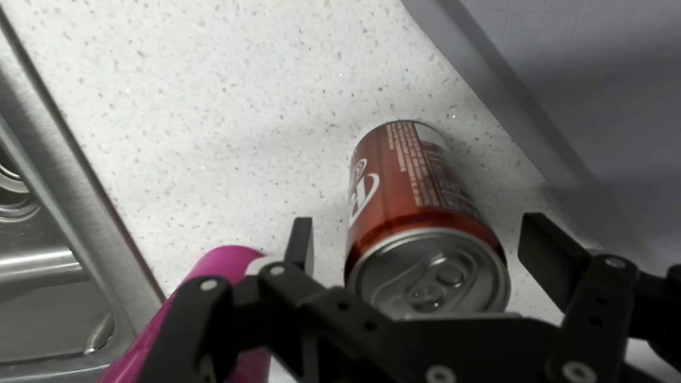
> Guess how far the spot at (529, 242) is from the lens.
About 153 mm.
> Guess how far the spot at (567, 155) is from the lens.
About 205 mm.
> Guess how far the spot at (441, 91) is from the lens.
About 197 mm.
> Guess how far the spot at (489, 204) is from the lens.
About 225 mm.
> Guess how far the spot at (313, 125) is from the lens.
About 211 mm.
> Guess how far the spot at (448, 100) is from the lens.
About 198 mm.
